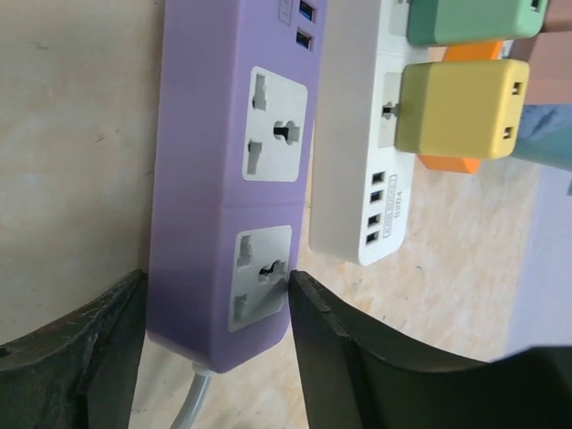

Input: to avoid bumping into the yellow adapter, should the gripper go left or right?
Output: left
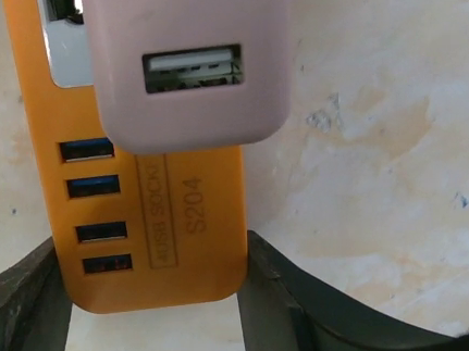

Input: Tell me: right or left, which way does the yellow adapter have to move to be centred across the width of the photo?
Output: right
